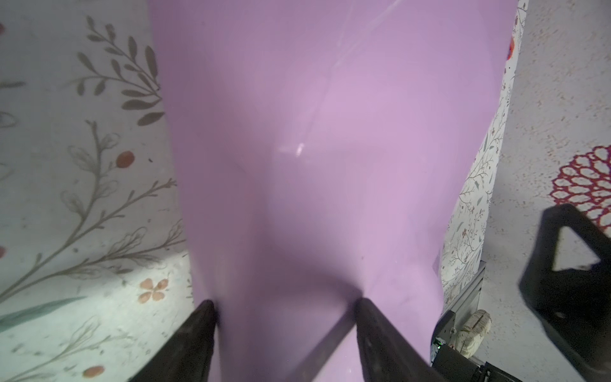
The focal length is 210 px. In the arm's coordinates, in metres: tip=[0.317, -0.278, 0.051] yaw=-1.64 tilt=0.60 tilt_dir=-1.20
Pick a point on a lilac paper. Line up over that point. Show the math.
Lilac paper: pixel (329, 104)
Where the gripper would land: (285, 312)
Offset right in the picture ≈ 0.000 m
Offset up in the picture ≈ 0.079 m
Picture right, in the arm's axes = (cos(yaw), sin(yaw)) = (cos(-1.64), sin(-1.64)) = (-0.069, -0.998)
Picture up, in the arm's axes = (-sin(yaw), cos(yaw)) = (0.998, -0.069)
Move = offset right × picture right + offset up × picture up = 0.000 × (-0.069, -0.998) + 0.079 × (0.998, -0.069) = (0.079, -0.005) m
Goal = tip + move = (0.317, -0.278) + (0.079, -0.005) = (0.396, -0.283) m
Distance to move = √(0.079² + (-0.005)²) = 0.079 m
Lined up already (within 0.02 m)? 0.079 ≥ 0.02, so no
